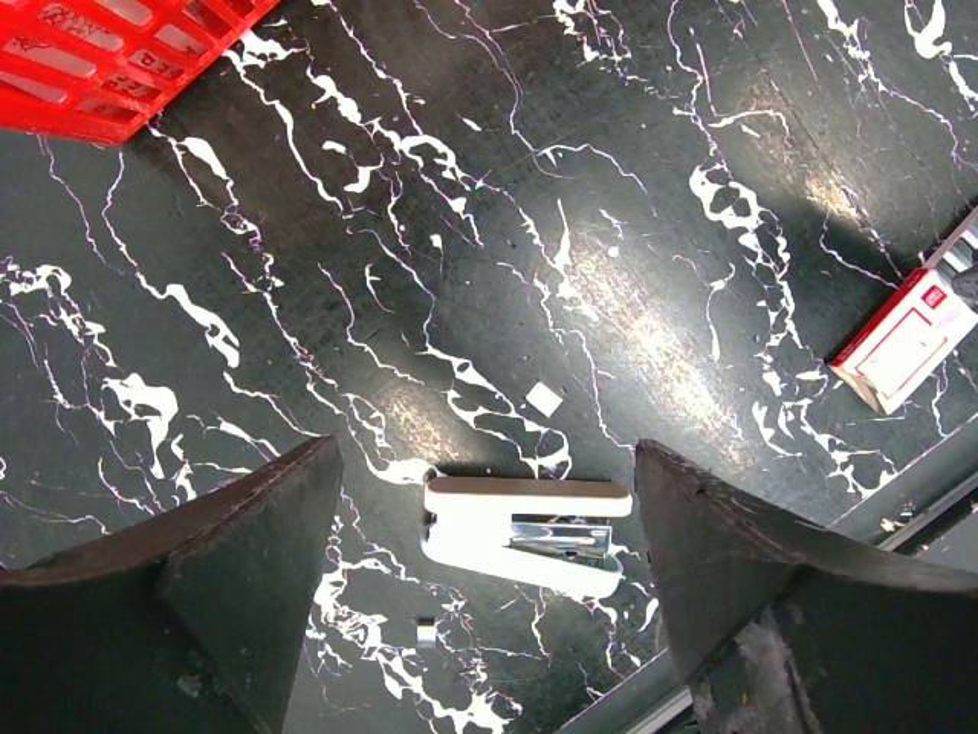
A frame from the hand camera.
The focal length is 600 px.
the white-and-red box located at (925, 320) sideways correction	right 22 centimeters
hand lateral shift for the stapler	right 2 centimeters
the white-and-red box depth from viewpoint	30 centimeters
